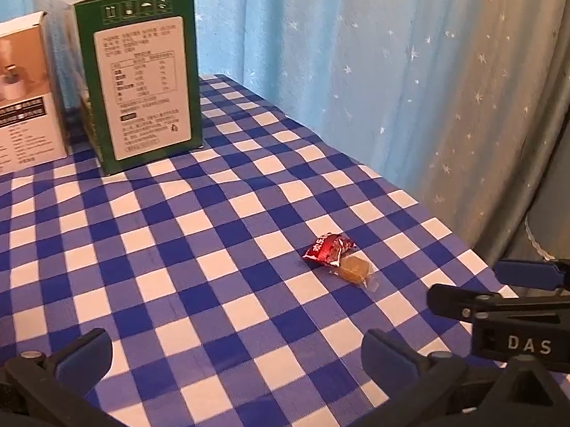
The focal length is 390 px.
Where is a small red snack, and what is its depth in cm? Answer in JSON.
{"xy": [329, 248], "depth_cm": 32.6}
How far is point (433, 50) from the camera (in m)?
0.754
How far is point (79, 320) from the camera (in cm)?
28.3
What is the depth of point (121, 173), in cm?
42.7
